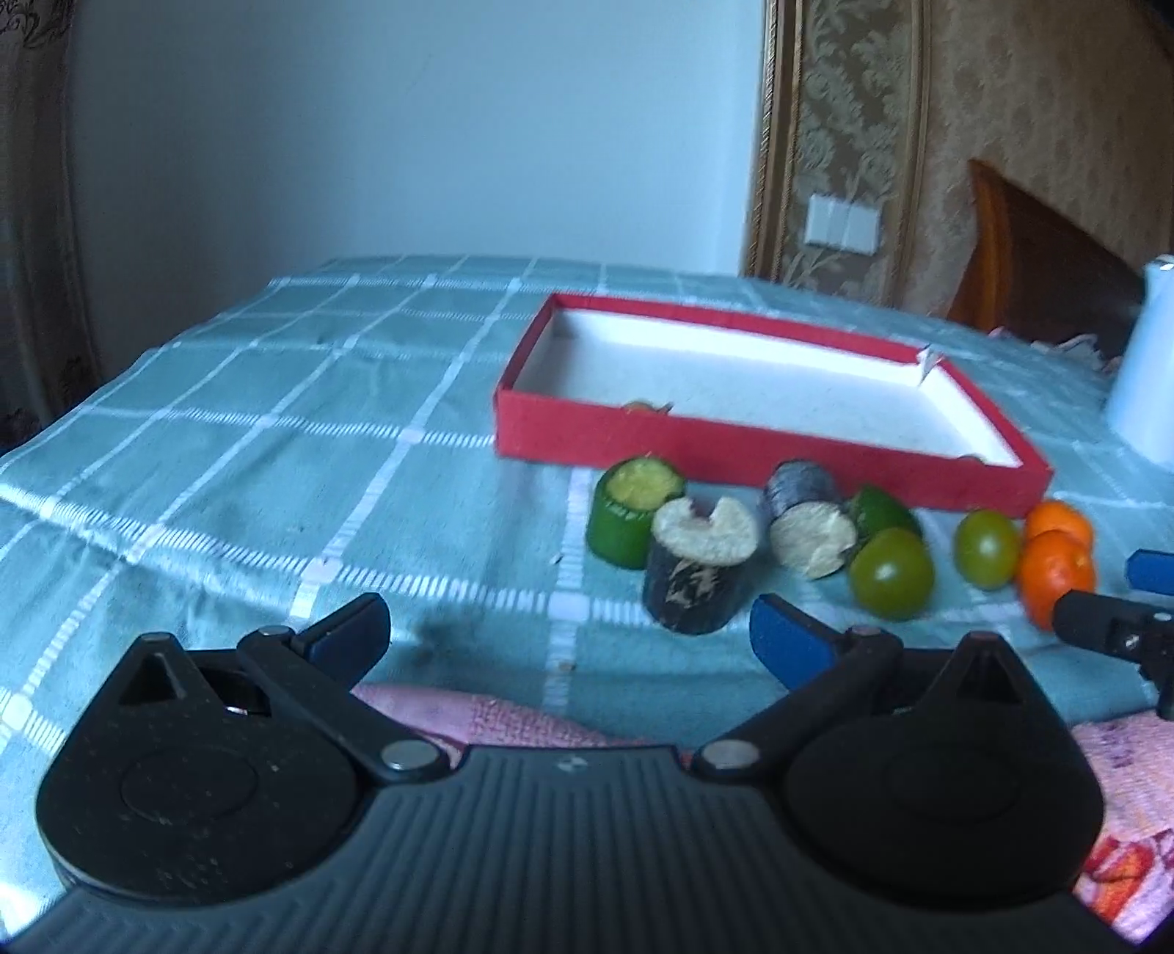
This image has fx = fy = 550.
The dark cut cylinder at pixel [698, 555] width? Report lengths in m. Reply in plain English. I'd put it at 0.031 m.
From this vantage point, how far off is the red box at pixel [890, 415]? Report lengths in m. Reply in plain English. It's 0.329 m away.
I need the actual distance from the red box at pixel [890, 415] to the dark cut cylinder at pixel [698, 555], not the on-screen one. Report lengths in m. Reply in plain English. I'd say 0.259 m.
